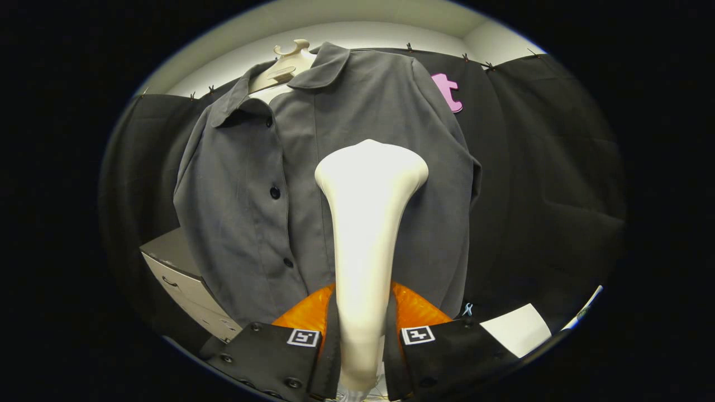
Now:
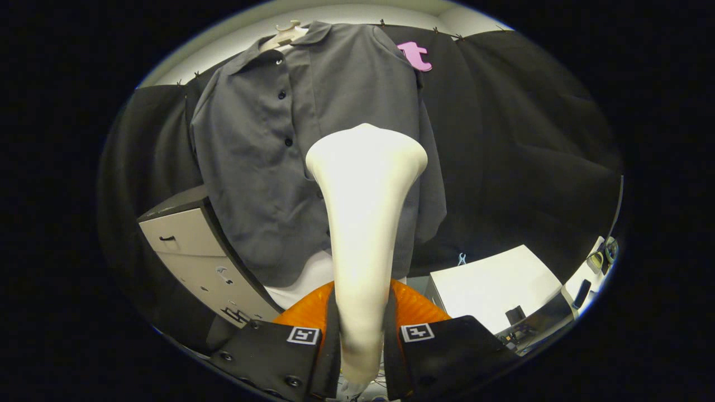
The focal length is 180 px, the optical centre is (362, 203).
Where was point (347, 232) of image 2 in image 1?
moved
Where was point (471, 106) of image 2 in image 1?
[501, 156]
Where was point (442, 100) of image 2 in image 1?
[471, 148]
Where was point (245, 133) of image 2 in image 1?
[234, 230]
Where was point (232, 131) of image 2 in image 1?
[218, 219]
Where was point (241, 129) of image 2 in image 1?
[229, 222]
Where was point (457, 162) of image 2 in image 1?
[480, 219]
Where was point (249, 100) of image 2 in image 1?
[233, 180]
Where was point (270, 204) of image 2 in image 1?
[273, 309]
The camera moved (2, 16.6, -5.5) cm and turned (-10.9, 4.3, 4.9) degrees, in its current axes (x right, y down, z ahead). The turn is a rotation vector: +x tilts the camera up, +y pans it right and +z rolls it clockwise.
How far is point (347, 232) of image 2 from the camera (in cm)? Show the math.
Same point in image 1: it moved, so can't triangulate
Estimated depth ≈ 12.1 cm
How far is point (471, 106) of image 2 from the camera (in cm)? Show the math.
Same point in image 1: (501, 156)
Lens distortion: too large to triangulate
Estimated depth ≈ 74.9 cm
